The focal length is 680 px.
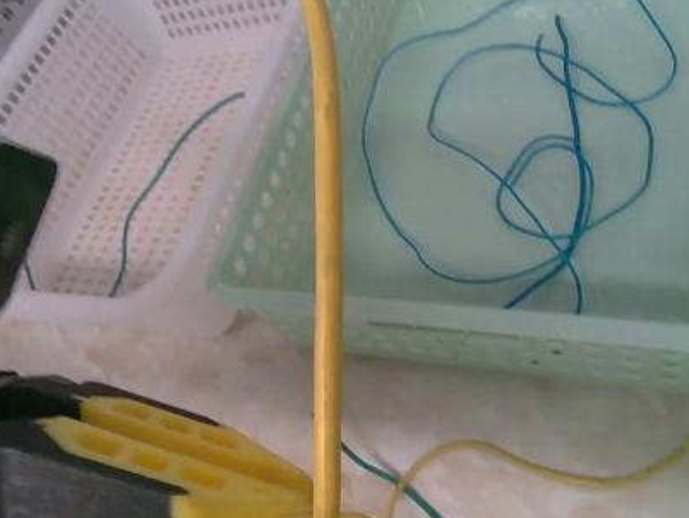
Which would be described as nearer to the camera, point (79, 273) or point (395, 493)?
point (395, 493)

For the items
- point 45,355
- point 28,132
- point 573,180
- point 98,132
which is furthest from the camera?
point 98,132

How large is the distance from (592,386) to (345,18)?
0.932ft

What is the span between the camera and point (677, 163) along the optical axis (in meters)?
0.375

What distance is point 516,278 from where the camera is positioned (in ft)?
1.225

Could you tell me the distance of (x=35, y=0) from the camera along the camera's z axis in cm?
76.8

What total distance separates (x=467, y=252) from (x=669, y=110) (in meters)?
0.141

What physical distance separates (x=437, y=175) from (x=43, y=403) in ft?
1.033

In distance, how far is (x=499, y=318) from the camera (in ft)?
0.904

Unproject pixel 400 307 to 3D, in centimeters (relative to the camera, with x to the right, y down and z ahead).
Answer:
(2.4, 2.2, 29.6)

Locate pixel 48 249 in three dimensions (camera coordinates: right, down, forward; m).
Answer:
(-0.234, -0.007, 0.526)

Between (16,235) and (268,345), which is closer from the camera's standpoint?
(16,235)

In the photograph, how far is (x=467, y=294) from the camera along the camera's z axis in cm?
37.9

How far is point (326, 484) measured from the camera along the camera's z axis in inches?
3.27

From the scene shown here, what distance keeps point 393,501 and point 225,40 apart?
42.7 centimetres

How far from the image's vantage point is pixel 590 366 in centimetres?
30.8

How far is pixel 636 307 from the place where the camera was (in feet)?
1.114

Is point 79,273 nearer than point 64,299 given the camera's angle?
No

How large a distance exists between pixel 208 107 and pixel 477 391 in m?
0.339

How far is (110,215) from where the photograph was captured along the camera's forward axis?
0.532m

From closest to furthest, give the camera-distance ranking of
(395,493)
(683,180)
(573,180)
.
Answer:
(395,493), (683,180), (573,180)

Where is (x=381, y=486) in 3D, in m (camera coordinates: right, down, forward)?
(0.019, 0.116, 0.339)

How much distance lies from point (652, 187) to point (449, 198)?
0.113 metres
